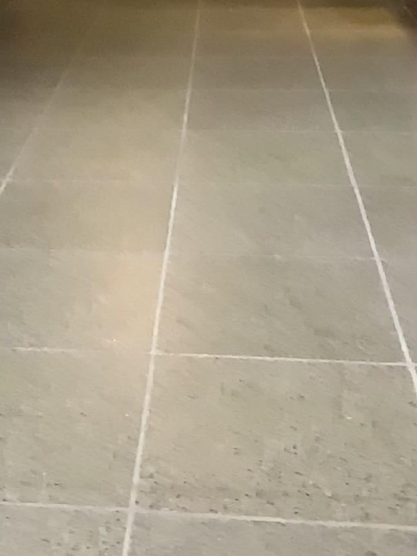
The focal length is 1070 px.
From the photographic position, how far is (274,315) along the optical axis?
324cm

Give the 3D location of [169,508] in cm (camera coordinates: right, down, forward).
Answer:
(-9, 50, 242)

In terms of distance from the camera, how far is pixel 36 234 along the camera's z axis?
3728 millimetres

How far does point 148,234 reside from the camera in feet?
12.3

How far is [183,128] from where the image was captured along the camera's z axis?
476 centimetres

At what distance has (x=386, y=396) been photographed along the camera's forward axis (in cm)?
285

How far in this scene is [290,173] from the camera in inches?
169

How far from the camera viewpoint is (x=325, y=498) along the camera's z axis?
2465 millimetres

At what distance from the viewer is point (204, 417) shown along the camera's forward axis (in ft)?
9.02

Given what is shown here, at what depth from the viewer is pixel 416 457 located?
2.61 metres
